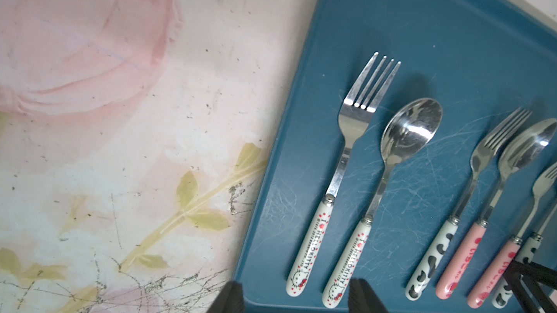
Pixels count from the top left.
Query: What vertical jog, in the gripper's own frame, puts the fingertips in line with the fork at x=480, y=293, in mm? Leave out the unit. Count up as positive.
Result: -167
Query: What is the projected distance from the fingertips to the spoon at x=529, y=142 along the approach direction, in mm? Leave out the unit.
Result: 126
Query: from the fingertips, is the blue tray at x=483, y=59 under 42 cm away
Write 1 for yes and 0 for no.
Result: 1
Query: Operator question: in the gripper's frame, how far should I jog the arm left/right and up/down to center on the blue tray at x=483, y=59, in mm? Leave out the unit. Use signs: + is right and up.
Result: 132, 58
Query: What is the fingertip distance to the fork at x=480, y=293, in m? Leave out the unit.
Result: 0.284
